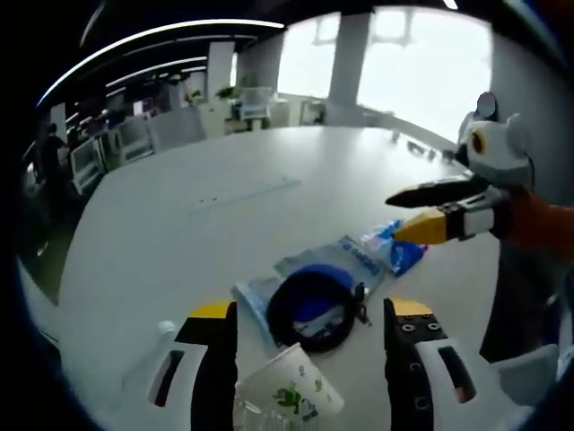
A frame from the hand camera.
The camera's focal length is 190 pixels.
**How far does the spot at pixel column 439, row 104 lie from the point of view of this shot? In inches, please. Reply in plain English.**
It's roughly 56.6 inches from the lens.

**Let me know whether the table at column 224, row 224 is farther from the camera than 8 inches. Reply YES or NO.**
YES

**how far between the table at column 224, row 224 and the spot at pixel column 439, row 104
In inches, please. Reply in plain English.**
About 94.1 inches, straight-line.

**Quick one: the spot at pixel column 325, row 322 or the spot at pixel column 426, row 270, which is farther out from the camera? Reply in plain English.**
I think the spot at pixel column 426, row 270.

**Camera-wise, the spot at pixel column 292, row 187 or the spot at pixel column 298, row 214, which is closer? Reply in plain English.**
the spot at pixel column 298, row 214

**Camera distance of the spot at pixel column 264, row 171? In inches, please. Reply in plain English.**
21.3 inches.

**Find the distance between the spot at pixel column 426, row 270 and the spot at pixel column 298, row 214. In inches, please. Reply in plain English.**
They're about 11.4 inches apart.

